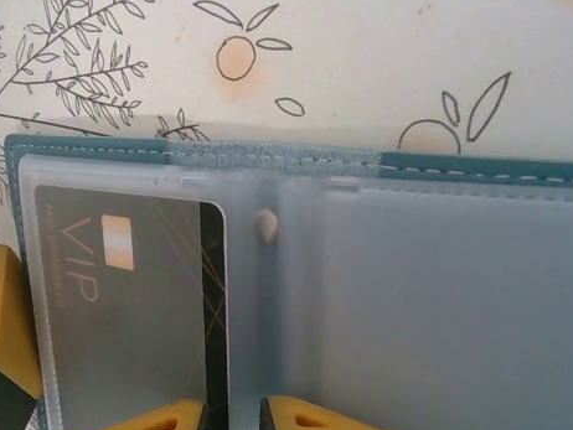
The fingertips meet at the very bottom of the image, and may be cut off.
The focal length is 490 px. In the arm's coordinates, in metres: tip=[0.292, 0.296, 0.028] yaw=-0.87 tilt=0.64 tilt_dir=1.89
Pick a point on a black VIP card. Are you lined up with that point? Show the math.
Black VIP card: pixel (132, 307)
Where the gripper would land if lowered vertically: (257, 404)
Error right in the image ≈ -0.030 m
Error up in the image ≈ 0.015 m
Image right, in the arm's axes = (cos(yaw), sin(yaw)) = (cos(-0.87), sin(-0.87)) = (0.645, -0.764)
Image up, in the arm's axes = (-sin(yaw), cos(yaw)) = (0.764, 0.645)
Move = error right × image right + error up × image up = -0.030 × (0.645, -0.764) + 0.015 × (0.764, 0.645) = (-0.008, 0.033) m
Goal = tip + move = (0.292, 0.296) + (-0.008, 0.033) = (0.284, 0.329) m
Distance to move = √((-0.008)² + 0.033²) = 0.034 m
Lined up (within 0.02 m)? 0.034 ≥ 0.02, so no
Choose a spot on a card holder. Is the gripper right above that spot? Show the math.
Card holder: pixel (481, 319)
Where the gripper would land if lowered vertically: (257, 404)
Error right in the image ≈ 0.038 m
Error up in the image ≈ 0.025 m
Image right, in the arm's axes = (cos(yaw), sin(yaw)) = (cos(-0.87), sin(-0.87)) = (0.645, -0.764)
Image up, in the arm's axes = (-sin(yaw), cos(yaw)) = (0.764, 0.645)
Move = error right × image right + error up × image up = 0.038 × (0.645, -0.764) + 0.025 × (0.764, 0.645) = (0.044, -0.013) m
Goal = tip + move = (0.292, 0.296) + (0.044, -0.013) = (0.336, 0.283) m
Distance to move = √(0.044² + (-0.013)²) = 0.046 m
Lined up (within 0.02 m)? 0.046 ≥ 0.02, so no
